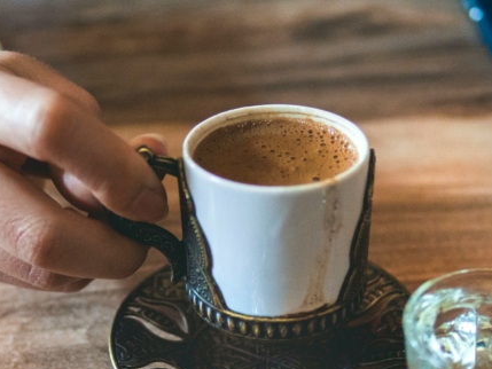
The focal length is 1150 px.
Distance of the engraved brass saucer at (x=258, y=367) from the lens? Use inches. 17 in.
If you stretched a string from the engraved brass saucer at (x=258, y=367) straight to the white ceramic cup at (x=267, y=236), how long would it be? Use inches. 3 in.
